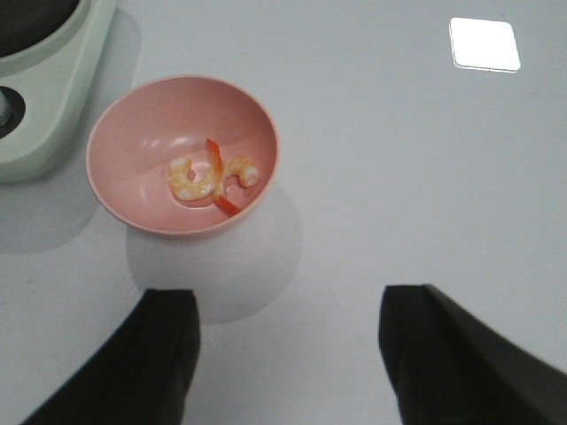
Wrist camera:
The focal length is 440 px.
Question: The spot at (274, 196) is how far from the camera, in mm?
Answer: 364 millimetres

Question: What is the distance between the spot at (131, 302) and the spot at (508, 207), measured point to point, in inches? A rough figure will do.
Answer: 12 inches

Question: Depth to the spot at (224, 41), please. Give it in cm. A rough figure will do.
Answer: 44 centimetres

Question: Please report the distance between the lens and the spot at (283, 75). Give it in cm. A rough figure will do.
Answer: 43 centimetres

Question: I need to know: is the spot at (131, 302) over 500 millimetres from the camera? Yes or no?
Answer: no

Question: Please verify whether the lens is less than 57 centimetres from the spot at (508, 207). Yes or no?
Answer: yes

